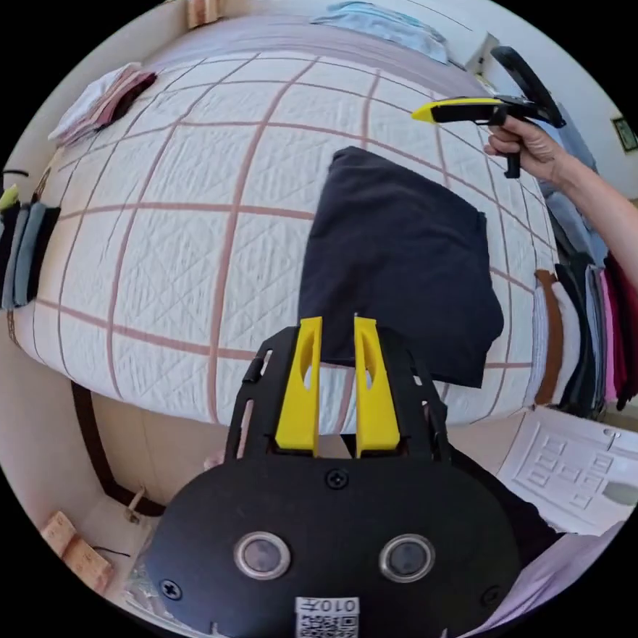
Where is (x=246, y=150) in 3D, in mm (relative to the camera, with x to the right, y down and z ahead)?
(-107, -243, 224)

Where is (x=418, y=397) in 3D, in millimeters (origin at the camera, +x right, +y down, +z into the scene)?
(40, 32, 71)

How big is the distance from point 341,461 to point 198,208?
0.295m

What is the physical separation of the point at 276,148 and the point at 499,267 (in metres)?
0.438

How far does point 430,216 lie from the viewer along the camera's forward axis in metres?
0.248

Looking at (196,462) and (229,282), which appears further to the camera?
(196,462)

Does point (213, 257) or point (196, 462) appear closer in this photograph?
point (213, 257)

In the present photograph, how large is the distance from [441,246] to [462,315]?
4.12 inches

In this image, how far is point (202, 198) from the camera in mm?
214

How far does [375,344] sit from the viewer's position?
0.099 metres

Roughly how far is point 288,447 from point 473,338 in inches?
11.75

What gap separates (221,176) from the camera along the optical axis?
0.219 m

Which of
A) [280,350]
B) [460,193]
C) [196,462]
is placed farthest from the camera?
[196,462]

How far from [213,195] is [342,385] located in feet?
0.967

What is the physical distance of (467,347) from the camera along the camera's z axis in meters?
0.240

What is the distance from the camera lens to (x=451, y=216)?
25.3 cm

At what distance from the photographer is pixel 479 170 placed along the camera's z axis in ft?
0.962

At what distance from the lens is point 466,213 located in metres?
0.253

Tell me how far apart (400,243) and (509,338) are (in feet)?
0.987

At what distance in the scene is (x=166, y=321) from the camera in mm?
205

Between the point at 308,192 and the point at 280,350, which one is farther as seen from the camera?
the point at 308,192

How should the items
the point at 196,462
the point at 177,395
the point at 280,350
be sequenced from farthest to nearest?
1. the point at 196,462
2. the point at 177,395
3. the point at 280,350

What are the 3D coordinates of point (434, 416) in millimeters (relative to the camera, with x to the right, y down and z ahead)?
(44, 37, 64)
